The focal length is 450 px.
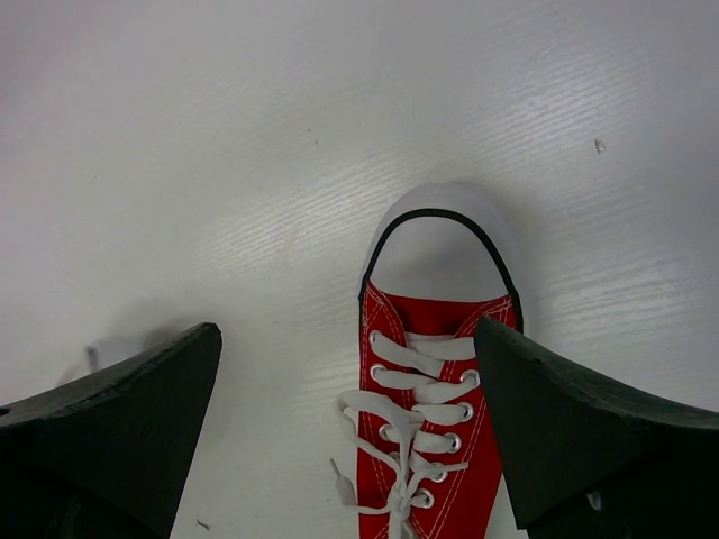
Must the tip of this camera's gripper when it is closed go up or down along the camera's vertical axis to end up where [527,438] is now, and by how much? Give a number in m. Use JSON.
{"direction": "down", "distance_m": 0.019}

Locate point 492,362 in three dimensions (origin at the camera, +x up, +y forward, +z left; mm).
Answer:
(-26, 129, -38)

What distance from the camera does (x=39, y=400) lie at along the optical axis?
0.084m

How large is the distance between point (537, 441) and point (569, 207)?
0.156 metres

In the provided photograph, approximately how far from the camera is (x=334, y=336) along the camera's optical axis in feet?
0.899

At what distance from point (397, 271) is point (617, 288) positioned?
11.2 cm

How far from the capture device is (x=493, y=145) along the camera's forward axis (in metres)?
0.225

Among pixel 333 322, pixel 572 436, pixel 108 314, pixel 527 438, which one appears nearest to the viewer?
pixel 572 436

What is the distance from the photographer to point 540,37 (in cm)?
21.0

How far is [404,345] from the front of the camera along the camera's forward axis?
0.211 m

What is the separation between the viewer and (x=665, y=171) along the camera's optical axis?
0.205 m

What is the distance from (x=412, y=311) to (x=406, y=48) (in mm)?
136

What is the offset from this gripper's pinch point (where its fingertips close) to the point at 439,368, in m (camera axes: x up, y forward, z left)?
(-0.026, 0.058, -0.042)

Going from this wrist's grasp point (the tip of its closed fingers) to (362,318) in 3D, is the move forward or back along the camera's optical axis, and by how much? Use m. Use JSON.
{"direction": "forward", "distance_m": 0.077}

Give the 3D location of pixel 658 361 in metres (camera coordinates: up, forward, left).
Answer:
(-0.044, 0.221, -0.150)

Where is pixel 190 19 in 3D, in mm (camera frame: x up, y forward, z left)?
(151, 262, 102)

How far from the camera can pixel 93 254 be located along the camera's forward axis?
1.050ft

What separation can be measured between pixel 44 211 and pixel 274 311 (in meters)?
0.198

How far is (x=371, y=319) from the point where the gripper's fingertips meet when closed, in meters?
0.070

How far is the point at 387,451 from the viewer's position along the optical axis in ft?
0.727

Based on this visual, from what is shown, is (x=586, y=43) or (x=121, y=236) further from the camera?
(x=121, y=236)

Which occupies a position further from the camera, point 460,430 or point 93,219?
point 93,219

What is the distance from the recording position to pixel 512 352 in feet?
0.365

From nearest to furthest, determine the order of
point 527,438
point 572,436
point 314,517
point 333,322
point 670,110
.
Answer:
1. point 572,436
2. point 527,438
3. point 670,110
4. point 333,322
5. point 314,517

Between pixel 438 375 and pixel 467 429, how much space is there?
0.093ft

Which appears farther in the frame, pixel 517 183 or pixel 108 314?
pixel 108 314

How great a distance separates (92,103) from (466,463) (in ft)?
1.037
